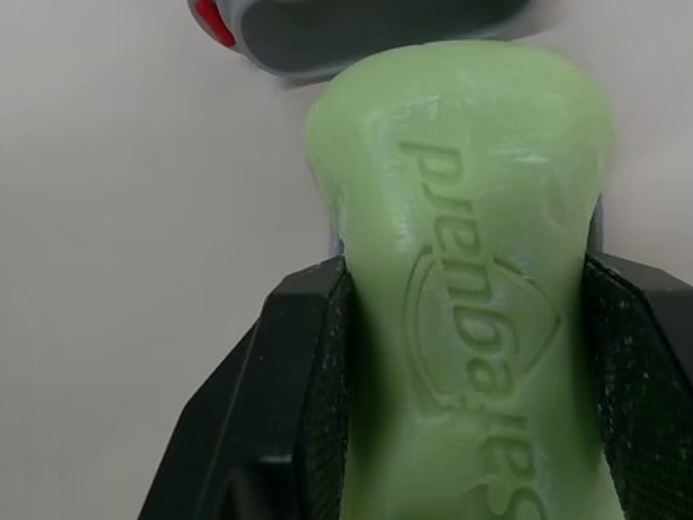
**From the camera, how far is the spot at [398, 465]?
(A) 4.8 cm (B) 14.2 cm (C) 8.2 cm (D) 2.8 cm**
(C) 8.2 cm

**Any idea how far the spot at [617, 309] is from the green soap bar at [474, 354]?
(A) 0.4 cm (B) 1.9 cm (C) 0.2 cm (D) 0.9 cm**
(B) 1.9 cm

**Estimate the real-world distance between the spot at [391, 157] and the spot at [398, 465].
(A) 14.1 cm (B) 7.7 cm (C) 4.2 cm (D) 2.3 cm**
(C) 4.2 cm

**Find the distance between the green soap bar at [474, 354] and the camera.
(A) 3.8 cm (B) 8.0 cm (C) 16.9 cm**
(B) 8.0 cm

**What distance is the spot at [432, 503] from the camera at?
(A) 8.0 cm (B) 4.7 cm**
(A) 8.0 cm

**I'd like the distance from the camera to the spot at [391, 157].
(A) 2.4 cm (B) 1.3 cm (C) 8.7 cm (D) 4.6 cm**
(C) 8.7 cm

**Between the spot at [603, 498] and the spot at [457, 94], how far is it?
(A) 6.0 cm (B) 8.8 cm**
(A) 6.0 cm

